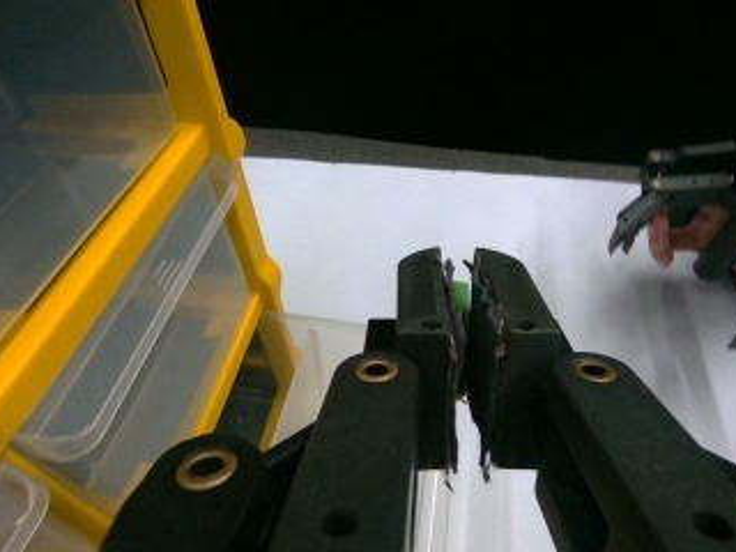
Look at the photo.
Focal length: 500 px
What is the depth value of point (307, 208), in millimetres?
490mm
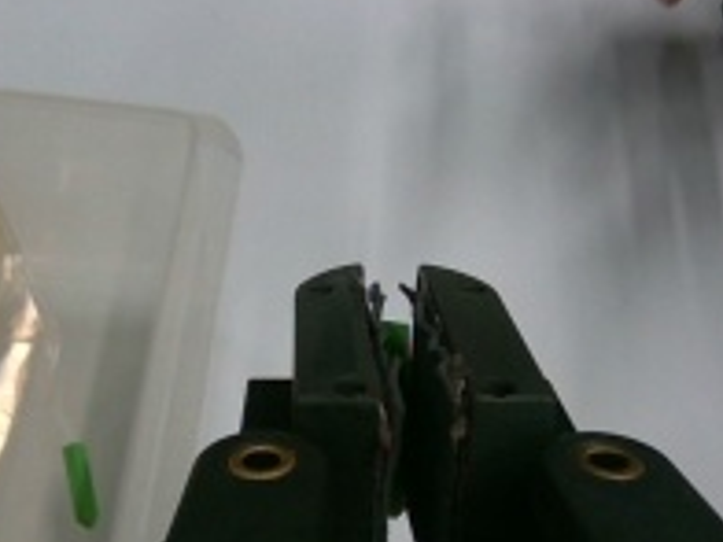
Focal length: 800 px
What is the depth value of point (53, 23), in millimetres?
356mm
